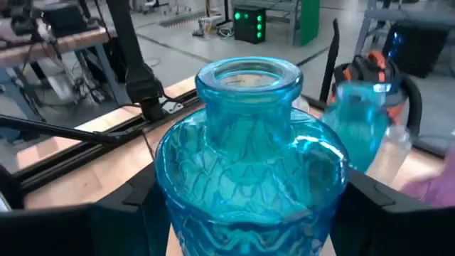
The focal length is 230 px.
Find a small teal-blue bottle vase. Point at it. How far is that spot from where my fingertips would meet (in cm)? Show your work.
Where the fingertips would meet: at (249, 165), depth: about 10.9 cm
Small teal-blue bottle vase: at (252, 160), depth: about 6.8 cm
Forward = object depth - fingertip depth = 6.8 - 10.9 = -4.1 cm
Right of the fingertips: about -0.3 cm
Down from the fingertips: about -0.8 cm
Distance = sqrt(forward^2 + right^2 + down^2) = sqrt((-4.1)^2 + (-0.3)^2 + (-0.8)^2) = 4.2 cm
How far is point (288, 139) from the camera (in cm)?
7.1
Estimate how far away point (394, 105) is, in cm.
138.2
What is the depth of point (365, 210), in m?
0.062
